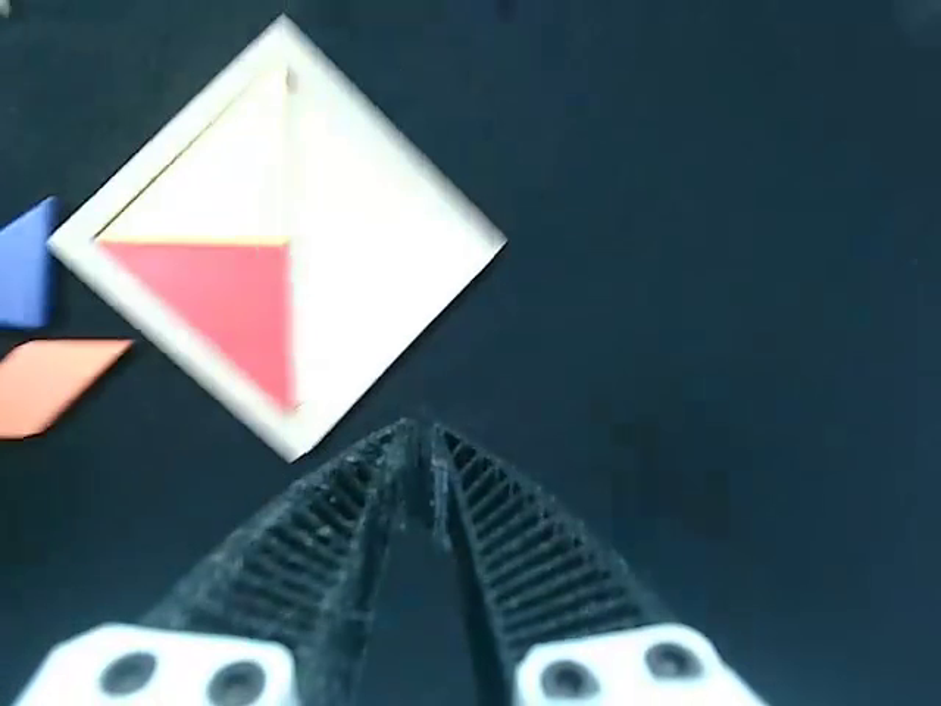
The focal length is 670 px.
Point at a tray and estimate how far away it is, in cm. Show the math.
Position in the image: (443, 221)
Opposite edges: (163, 128), (394, 360)
Size in the image = √((394 - 163)² + (360 - 128)²) = 327 px
Physical size ≈ 12.2 cm
Distance = focal length × physical size / size in the image = 670 × 12.2 / 327 = 25.0 cm
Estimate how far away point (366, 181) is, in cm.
26.4
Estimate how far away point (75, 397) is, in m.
0.25
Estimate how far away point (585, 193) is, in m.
0.28
